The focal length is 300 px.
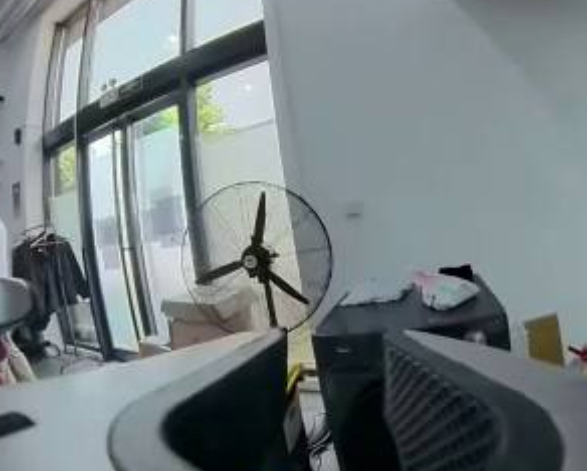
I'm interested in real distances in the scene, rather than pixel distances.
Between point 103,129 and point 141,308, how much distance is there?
2.18m

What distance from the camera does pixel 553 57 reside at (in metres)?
1.23

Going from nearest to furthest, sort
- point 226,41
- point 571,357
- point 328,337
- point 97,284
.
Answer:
1. point 328,337
2. point 571,357
3. point 226,41
4. point 97,284

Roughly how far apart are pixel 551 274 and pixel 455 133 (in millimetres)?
1030

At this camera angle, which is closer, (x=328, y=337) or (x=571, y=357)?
(x=328, y=337)

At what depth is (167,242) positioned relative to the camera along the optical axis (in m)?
3.01

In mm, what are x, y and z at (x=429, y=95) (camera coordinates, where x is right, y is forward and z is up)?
(804, 1571, 826)

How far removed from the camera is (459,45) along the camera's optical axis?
1.45m

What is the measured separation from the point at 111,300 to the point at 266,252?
2796 mm

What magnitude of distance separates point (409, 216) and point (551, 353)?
1.17 metres

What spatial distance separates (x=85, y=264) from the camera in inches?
141.76

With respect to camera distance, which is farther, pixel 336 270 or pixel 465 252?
pixel 336 270

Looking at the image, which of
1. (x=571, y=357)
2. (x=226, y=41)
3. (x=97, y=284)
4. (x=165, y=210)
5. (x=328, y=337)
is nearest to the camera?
(x=328, y=337)

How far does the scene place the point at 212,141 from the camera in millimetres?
2682

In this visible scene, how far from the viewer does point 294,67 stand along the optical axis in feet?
6.18

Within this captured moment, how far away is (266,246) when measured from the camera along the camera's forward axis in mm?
1809

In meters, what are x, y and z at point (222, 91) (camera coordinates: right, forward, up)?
(-0.689, 2.608, 1.309)

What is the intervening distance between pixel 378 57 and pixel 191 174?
191.4 centimetres

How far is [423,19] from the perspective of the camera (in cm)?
150.5

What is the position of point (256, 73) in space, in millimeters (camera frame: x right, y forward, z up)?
(-357, 2447, 1411)

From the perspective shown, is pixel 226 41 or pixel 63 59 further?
pixel 63 59

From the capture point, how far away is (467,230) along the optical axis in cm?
159.2

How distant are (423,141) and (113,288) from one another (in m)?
3.65
